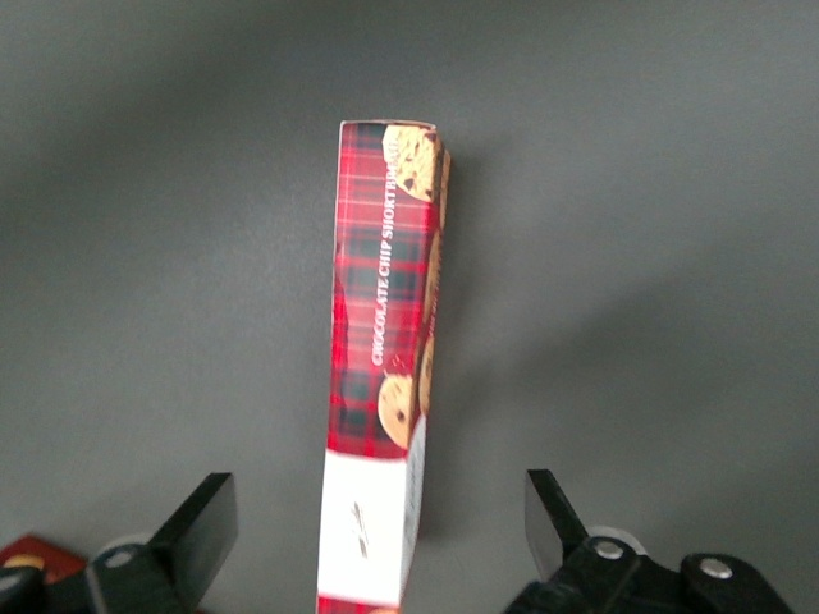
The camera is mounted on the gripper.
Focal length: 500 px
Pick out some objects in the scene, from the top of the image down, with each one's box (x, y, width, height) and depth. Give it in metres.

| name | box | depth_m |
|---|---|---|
| red plaid cookie box | [317, 122, 133, 492] | 0.206 |
| red box | [0, 535, 86, 48] | 0.331 |

